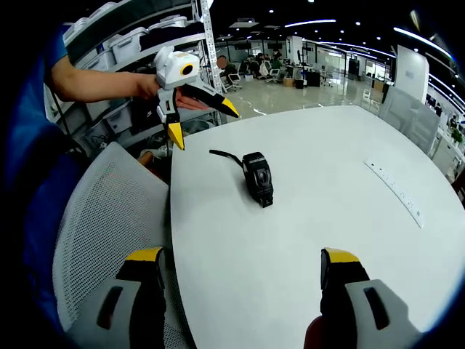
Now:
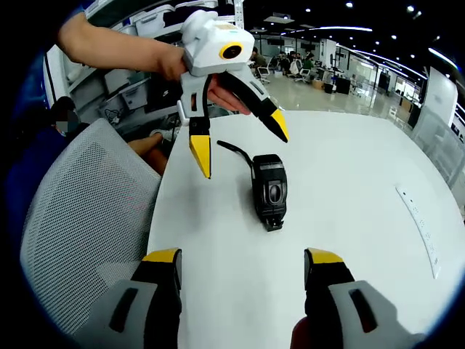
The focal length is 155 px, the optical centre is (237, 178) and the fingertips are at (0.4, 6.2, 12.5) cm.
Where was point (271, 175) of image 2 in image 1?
[258, 165]
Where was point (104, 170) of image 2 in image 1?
[123, 184]
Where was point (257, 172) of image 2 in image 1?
[248, 166]
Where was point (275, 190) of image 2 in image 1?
[262, 175]
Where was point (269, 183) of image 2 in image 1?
[258, 171]
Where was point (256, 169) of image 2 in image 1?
[246, 164]
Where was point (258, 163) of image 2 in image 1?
[247, 160]
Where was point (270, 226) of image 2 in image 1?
[264, 203]
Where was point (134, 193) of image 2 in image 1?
[150, 201]
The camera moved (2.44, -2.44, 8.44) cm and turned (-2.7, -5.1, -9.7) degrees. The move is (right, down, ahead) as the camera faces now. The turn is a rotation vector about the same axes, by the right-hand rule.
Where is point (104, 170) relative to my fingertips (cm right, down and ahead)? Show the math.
In image 1: (123, 184)
Lens distortion: too large to triangulate
Depth ≈ 20.3 cm
Right of the camera ≈ -24.2 cm
Down from the camera ≈ -1.5 cm
From the fingertips = (right, down, depth) - fingertips = (-24.2, -1.5, 20.3) - (0.4, 6.2, 12.5) = (-24.6, -7.7, 7.8) cm
Would the fingertips close on that exact spot? no
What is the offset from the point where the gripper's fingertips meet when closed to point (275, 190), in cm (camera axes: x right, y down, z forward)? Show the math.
In image 1: (262, 175)
Lens distortion: small
Corrected for the turn = (262, 175) rotated by (2.7, 5.1, 9.7) degrees = (277, 173)
Disparity in y = 173 - 190 = -17 px
Pixels from centre = 173 - 178 = -5 px
Depth = (focal length · move down - pixels from centre · move ahead) / disparity = (155 · (-2.44) - (-5) · 8.44) / (-17) = (-378.2 - (-42.2)) / (-17) = -336 / (-17) = 19.8 cm
Right of the camera = (x - centre x) · depth / focal length = (275 - 237) · 19.8 / 155 = 4.9 cm
Down from the camera = (y - centre y) · depth / focal length = (190 - 178) · 19.8 / 155 = 1.5 cm
From the fingertips = (right, down, depth) - fingertips = (4.9, 1.5, 19.8) - (0.4, 6.2, 12.5) = (4.5, -4.7, 7.3) cm
Would the fingertips close on that exact spot? no
